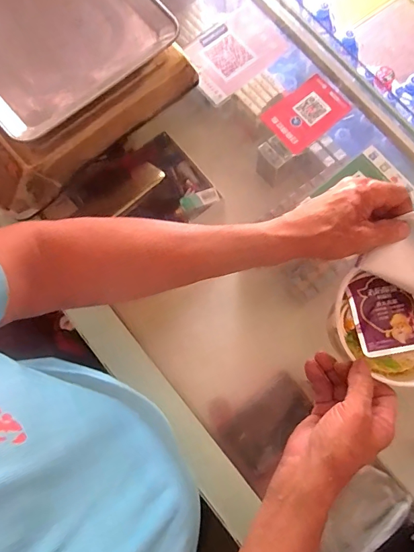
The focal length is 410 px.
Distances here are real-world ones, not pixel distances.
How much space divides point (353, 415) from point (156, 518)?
0.592 ft

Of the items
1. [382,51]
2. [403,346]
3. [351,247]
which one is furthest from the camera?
[382,51]

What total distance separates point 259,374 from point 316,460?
1.285 ft

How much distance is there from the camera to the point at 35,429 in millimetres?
247

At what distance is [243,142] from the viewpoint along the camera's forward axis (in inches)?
26.32

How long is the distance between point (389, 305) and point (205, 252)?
0.21m

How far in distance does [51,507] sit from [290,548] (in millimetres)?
200

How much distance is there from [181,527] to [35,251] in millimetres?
267

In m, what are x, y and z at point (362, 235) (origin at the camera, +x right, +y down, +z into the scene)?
(0.148, -0.038, 0.370)

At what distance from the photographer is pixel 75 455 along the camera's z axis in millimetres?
267

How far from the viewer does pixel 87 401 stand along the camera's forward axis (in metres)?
0.32

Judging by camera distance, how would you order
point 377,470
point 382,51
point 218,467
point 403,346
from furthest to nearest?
point 382,51 > point 377,470 > point 218,467 > point 403,346

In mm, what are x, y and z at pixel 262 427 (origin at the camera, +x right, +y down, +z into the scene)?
(100, 263, 691)

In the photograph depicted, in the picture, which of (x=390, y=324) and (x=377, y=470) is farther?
(x=377, y=470)

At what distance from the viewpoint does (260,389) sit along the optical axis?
719mm

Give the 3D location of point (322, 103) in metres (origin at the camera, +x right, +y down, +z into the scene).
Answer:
(0.174, -0.252, 0.589)

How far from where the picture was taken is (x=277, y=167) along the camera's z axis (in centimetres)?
75.4

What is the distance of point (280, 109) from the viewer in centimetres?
60.5

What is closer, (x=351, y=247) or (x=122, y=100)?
(x=351, y=247)

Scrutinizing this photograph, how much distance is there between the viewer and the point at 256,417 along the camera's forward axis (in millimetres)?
705

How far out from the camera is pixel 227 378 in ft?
2.46

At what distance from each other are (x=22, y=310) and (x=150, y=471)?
0.587ft
